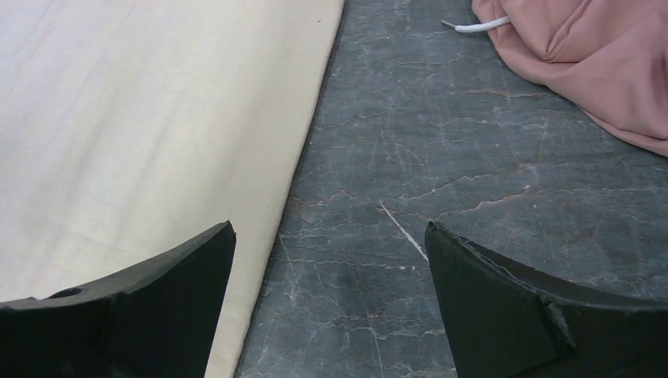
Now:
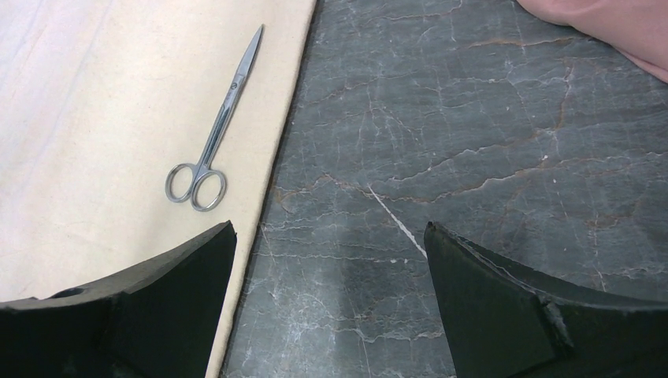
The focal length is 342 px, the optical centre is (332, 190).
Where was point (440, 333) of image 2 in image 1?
[443, 330]
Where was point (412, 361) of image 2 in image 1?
[419, 355]
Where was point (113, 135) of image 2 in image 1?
[126, 140]
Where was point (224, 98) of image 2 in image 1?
[245, 115]
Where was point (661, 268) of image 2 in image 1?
[615, 278]
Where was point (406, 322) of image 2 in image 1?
[414, 321]
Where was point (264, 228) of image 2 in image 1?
[281, 235]
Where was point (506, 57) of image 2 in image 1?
[495, 104]
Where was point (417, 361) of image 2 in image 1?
[423, 355]
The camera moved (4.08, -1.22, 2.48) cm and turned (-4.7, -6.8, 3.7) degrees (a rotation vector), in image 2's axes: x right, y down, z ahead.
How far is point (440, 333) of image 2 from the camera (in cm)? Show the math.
Match in image 1: (443, 330)
Lens distortion: small
Without the rotation = (443, 330) rotated by (4.7, 6.8, -3.7) degrees = (494, 295)
Disparity in x = 494 − 440 = 54 px
Pixels from centre = 494 − 332 = 162 px
Depth = (focal length × move right − pixels from centre × move ahead) / disparity = (342 × 4.08 − 162 × 2.48) / 54 = (1395.36 − 401.76) / 54 = 993.6 / 54 = 18.4 cm
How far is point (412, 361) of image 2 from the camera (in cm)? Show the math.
Match in image 1: (419, 355)
Lens distortion: small
Without the rotation = (419, 355) rotated by (4.7, 6.8, -3.7) degrees = (470, 320)
Disparity in x = 470 − 412 = 58 px
Pixels from centre = 470 − 332 = 138 px
Depth = (focal length × move right − pixels from centre × move ahead) / disparity = (342 × 4.08 − 138 × 2.48) / 58 = (1395.36 − 342.24) / 58 = 1053.12 / 58 = 18.2 cm
